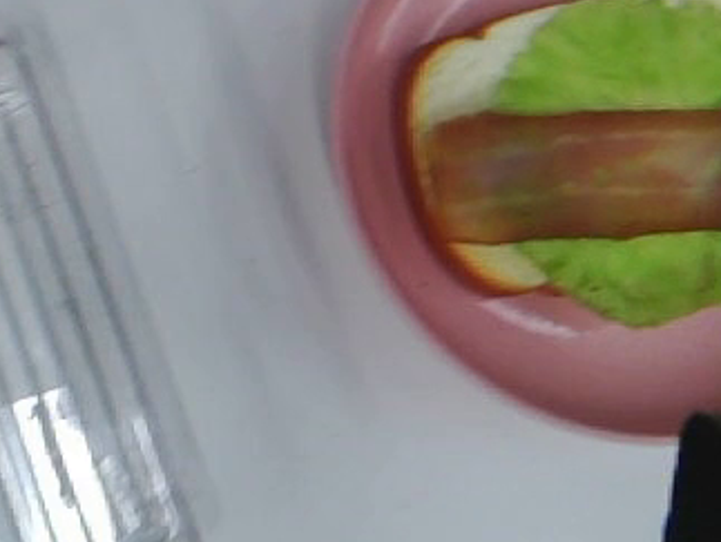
the surface at 202,460 camera distance:
39.3cm.
the surface at 632,52 camera distance:
40.0cm.
the surface at 659,23 camera distance:
40.2cm.
the surface at 588,465 camera distance:
41.8cm.
the surface at 436,168 camera distance:
38.2cm.
the surface at 21,494 camera distance:
38.1cm.
the surface at 18,175 camera distance:
38.5cm.
the surface at 588,465 → the surface at 21,494 length:
20.3cm.
